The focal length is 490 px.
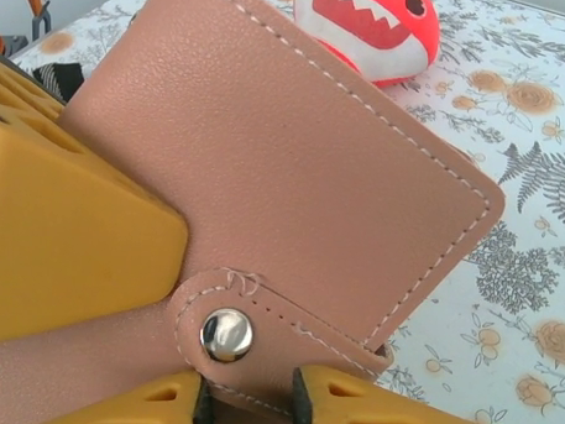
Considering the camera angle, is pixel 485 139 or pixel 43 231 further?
pixel 485 139

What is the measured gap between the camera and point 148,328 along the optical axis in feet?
0.29

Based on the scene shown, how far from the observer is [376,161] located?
0.08m

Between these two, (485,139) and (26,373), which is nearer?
(26,373)

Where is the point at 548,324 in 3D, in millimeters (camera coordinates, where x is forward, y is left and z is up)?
(324, -171, -73)

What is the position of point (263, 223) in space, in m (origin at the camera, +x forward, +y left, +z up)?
(0.086, 0.003, -0.002)

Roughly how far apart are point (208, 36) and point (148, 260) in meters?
0.04

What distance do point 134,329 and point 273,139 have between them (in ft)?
0.14

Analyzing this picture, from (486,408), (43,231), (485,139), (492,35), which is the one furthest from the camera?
(492,35)

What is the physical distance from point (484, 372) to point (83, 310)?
0.956ft

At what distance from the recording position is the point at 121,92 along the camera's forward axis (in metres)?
0.08

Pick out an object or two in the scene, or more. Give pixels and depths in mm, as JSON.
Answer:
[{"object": "card holder", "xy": [275, 153], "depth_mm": 84}, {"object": "plain metal snap", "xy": [228, 335], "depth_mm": 84}]

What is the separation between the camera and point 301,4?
430 mm

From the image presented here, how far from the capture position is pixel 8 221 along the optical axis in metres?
0.07

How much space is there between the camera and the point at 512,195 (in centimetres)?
38.6

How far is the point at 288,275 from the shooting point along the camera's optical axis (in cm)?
8.8

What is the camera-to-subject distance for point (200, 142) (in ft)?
0.28

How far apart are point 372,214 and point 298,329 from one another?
2.4 centimetres
